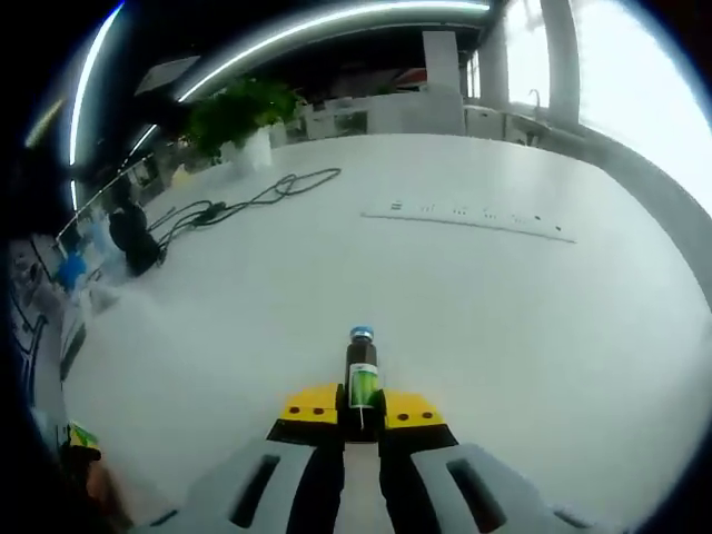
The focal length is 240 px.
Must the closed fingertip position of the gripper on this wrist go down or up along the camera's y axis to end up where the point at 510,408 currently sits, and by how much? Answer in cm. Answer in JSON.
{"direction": "down", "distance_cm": 3.2}

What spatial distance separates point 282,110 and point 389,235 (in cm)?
53.0

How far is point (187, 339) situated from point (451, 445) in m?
0.251

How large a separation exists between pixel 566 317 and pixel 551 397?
78mm

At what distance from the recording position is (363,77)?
134.55 inches

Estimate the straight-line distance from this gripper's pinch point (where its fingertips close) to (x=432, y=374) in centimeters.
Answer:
3.7

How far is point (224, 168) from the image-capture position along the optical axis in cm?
84.3

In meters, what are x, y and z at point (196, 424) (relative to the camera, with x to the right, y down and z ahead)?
(-0.138, 0.121, 0.121)

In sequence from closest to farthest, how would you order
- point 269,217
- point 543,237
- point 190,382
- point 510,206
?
1. point 190,382
2. point 543,237
3. point 510,206
4. point 269,217

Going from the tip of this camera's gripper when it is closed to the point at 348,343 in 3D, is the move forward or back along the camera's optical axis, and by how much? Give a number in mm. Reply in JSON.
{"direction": "forward", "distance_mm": 43}

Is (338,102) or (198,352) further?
(338,102)

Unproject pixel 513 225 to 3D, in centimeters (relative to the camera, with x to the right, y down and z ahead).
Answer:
(18.2, -6.1, 25.2)

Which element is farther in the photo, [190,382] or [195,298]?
[195,298]

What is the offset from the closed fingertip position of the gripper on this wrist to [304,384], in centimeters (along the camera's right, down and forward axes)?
(-5.6, 2.3, 2.1)

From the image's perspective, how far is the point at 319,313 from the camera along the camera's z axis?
7.68 inches

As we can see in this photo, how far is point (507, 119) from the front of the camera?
1.633m

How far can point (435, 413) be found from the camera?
7.8 cm

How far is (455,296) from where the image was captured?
18.8 cm

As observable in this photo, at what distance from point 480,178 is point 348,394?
15.96 inches

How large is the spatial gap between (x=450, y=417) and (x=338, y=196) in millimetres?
337

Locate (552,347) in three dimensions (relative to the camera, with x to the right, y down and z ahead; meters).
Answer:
(0.142, 0.057, 0.135)

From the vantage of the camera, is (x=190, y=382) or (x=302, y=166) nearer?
(x=190, y=382)

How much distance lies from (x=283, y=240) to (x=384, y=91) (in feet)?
15.582

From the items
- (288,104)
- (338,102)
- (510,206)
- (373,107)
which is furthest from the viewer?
(338,102)

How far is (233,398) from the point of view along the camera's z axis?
0.141m

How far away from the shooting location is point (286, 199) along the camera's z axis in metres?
0.389

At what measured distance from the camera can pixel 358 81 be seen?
348.2 cm
